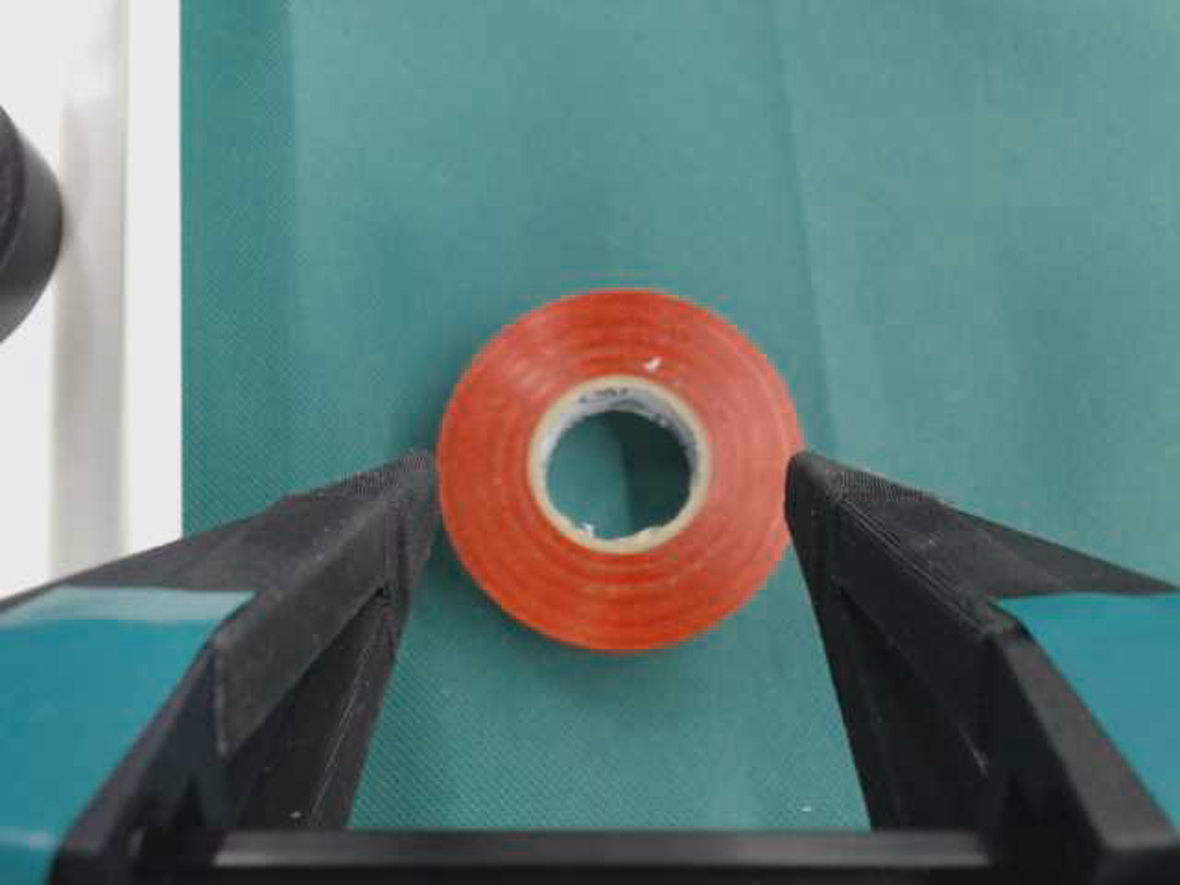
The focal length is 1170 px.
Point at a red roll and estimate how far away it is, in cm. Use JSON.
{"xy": [653, 354], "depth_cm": 23.9}
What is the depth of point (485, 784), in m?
0.235
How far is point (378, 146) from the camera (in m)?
0.271
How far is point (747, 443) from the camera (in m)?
0.234
